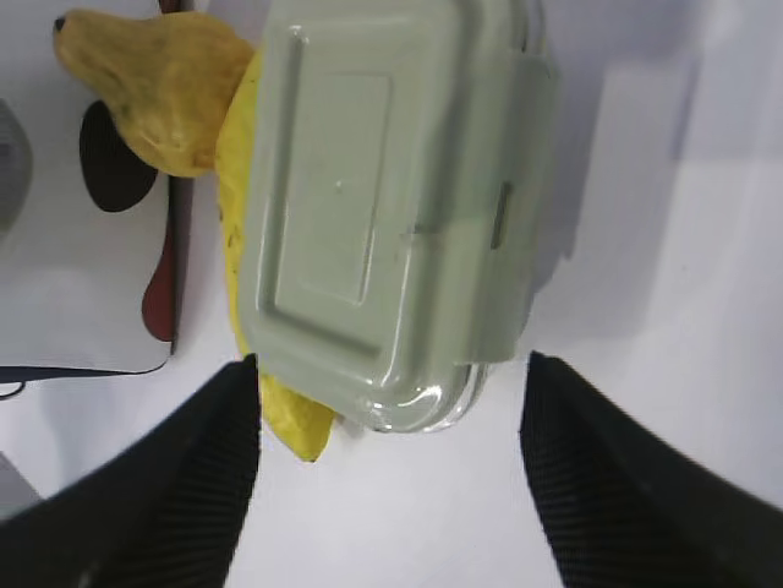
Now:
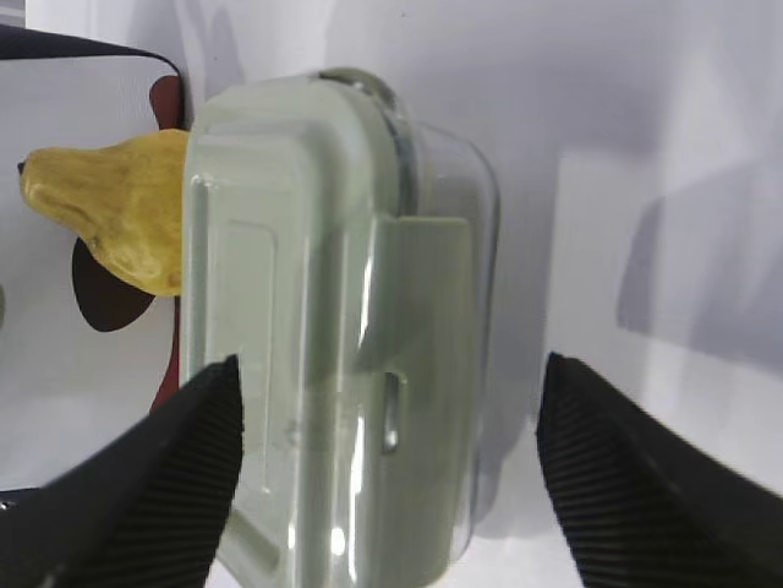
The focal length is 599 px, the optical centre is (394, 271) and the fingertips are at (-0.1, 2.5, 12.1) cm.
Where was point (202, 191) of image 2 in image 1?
[296, 43]
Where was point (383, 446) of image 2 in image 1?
[494, 241]
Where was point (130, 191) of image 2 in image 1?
[166, 62]
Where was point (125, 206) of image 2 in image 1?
[160, 76]
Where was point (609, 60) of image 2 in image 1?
out of view
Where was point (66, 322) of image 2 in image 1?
[74, 196]
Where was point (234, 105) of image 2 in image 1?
out of view
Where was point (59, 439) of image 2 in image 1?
[58, 318]
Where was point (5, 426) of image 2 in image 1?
[9, 300]
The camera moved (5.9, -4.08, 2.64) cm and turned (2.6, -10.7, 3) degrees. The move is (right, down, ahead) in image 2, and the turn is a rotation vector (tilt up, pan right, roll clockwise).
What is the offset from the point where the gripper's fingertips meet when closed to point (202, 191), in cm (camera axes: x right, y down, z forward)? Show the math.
In image 1: (296, 43)
Lens distortion: small
Without the rotation = (296, 43) rotated by (-2.6, 10.7, -3) degrees = (399, 79)
Shift in x = 399 − 202 = 197 px
Pixels from centre = 399 − 394 = 5 px
Depth = (focal length × move right − pixels from centre × move ahead) / shift = (599 × 5.9 − 5 × 2.64) / 197 = (3534.1 − 13.2) / 197 = 3520.9 / 197 = 17.9 cm
Right of the camera = (x − centre x) × depth / focal length = (202 − 394) × 17.9 / 599 = -5.7 cm
Down from the camera = (y − centre y) × depth / focal length = (191 − 271) × 17.9 / 599 = -2.4 cm
From the fingertips = (right, down, depth) − fingertips = (-5.7, -2.4, 17.9) − (-0.1, 2.5, 12.1) = (-5.6, -4.9, 5.8) cm
Between the fingers? no
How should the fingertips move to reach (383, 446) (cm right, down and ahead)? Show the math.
In image 1: (494, 241)
Lens distortion: small
Without the rotation = (494, 241) rotated by (-2.6, 10.7, -3) degrees = (613, 259)
Shift in x = 613 − 383 = 230 px
Pixels from centre = 613 − 394 = 219 px
Depth = (focal length × move right − pixels from centre × move ahead) / shift = (599 × 5.9 − 219 × 2.64) / 230 = (3534.1 − 578.16) / 230 = 2955.94 / 230 = 12.9 cm
Right of the camera = (x − centre x) × depth / focal length = (383 − 394) × 12.9 / 599 = -0.2 cm
Down from the camera = (y − centre y) × depth / focal length = (446 − 271) × 12.9 / 599 = 3.8 cm
From the fingertips = (right, down, depth) − fingertips = (-0.2, 3.8, 12.9) − (-0.1, 2.5, 12.1) = (-0.1, 1.3, 0.8) cm
Between the fingers? maybe
